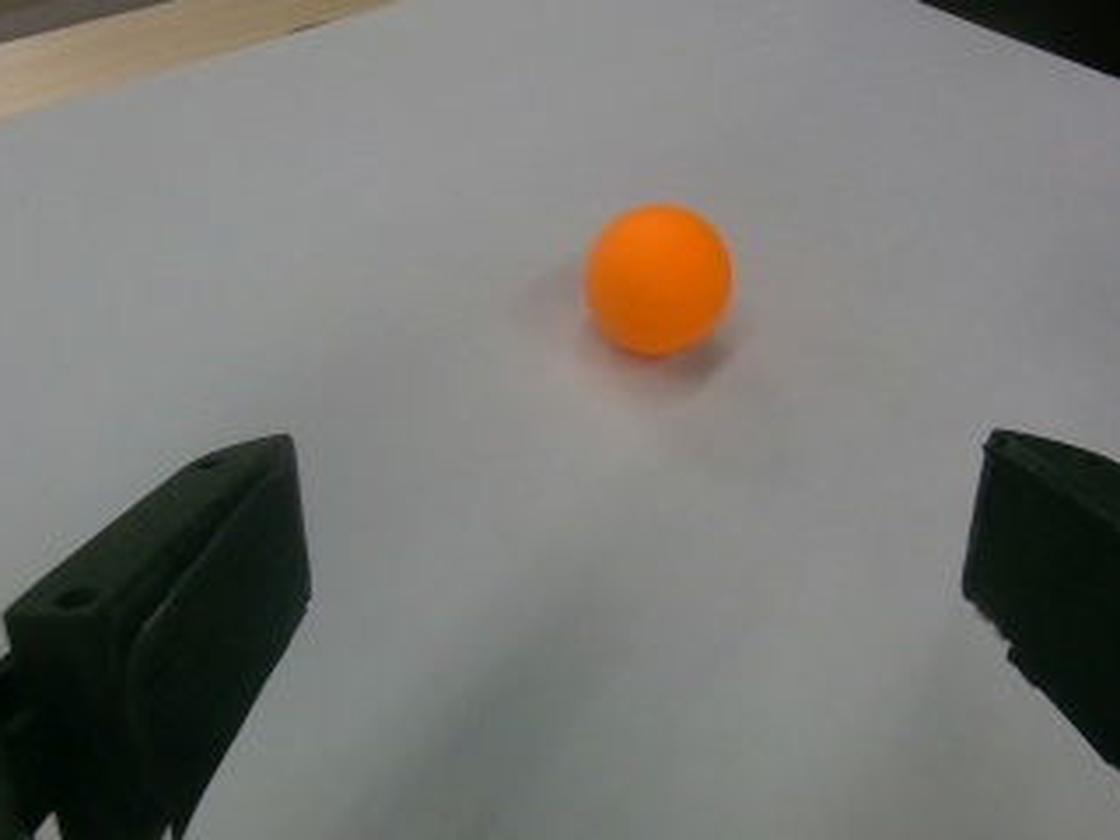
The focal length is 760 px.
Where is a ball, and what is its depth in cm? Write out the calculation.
Pixel: (659, 278)
Edge pixels: (659, 204), (659, 358)
Apparent size = 358 − 204 = 154 px
True size ≈ 4.0 cm
Distance from the camera = focal length × true size / apparent size = 760 × 4.0 / 154 = 19.7 cm
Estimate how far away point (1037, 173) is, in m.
0.298
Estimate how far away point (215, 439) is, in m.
0.188
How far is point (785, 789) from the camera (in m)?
0.148
